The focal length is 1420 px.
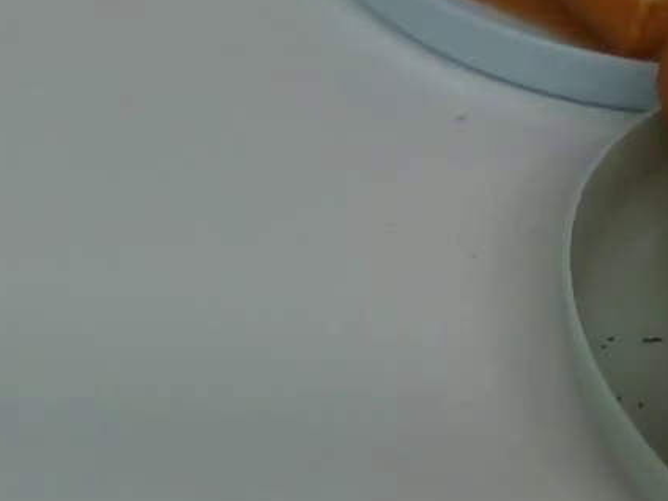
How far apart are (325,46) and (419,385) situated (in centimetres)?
12.2

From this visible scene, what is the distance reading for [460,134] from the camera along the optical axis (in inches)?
14.58

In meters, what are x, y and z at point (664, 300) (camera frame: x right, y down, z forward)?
(0.071, 0.012, 0.332)

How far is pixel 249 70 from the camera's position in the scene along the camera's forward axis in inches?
14.78

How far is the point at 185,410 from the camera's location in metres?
0.28

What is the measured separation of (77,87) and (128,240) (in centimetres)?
5.8

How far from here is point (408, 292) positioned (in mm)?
324

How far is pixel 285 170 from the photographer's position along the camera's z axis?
1.142 feet

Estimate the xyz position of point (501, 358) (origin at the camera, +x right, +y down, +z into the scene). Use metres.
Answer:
(0.035, 0.023, 0.314)

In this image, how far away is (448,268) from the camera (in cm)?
33.2

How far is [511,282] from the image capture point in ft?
1.09

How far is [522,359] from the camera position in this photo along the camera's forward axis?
314 mm

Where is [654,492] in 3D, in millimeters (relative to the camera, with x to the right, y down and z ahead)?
(60, 46, 281)

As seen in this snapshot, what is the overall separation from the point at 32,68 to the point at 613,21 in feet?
0.47

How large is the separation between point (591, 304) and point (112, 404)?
109mm

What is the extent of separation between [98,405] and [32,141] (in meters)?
0.09

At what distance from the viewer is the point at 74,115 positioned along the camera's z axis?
35.0 centimetres

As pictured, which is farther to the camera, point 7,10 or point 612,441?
point 7,10

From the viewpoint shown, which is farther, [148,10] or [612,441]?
[148,10]

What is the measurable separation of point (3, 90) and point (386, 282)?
0.11m
